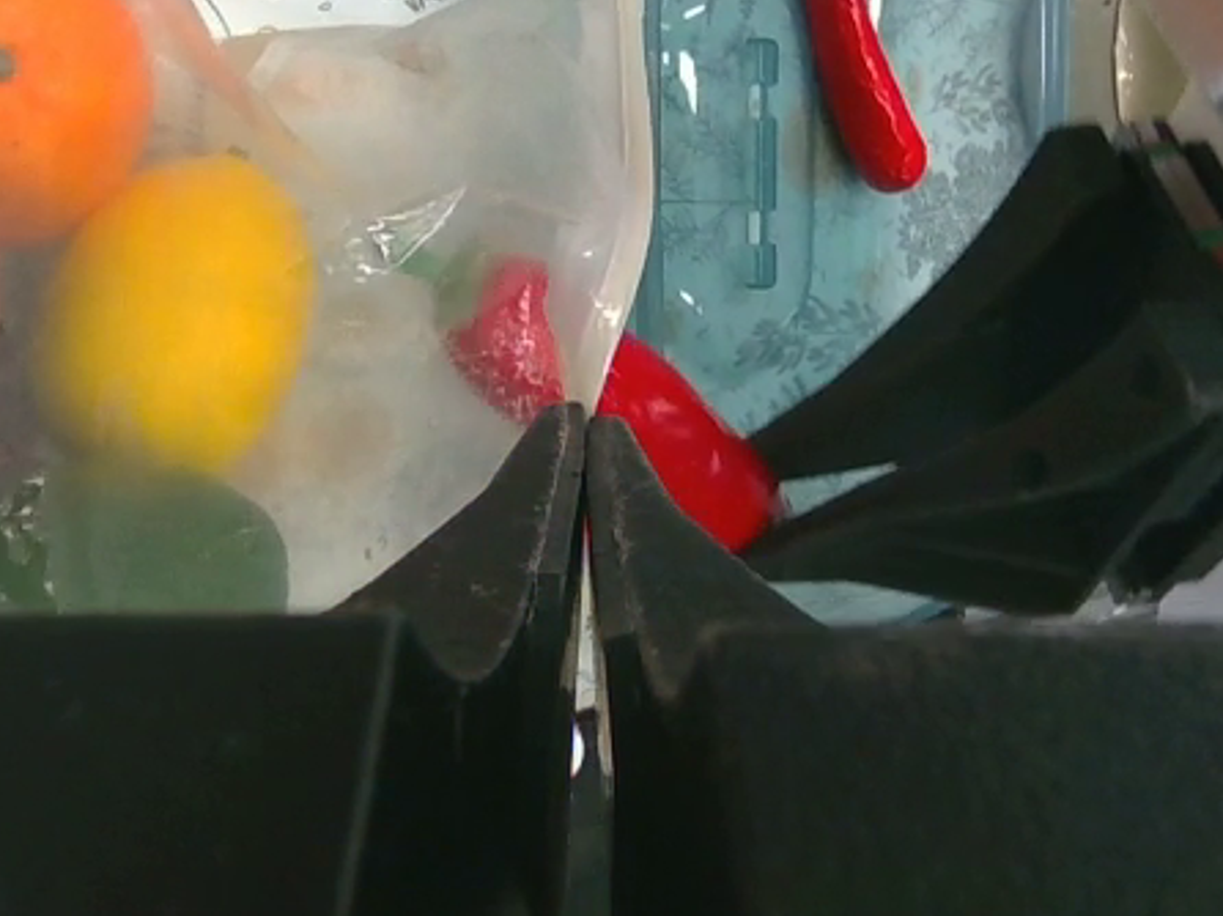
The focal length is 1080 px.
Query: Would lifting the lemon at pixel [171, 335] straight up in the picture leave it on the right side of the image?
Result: No.
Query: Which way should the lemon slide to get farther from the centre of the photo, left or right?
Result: Left.
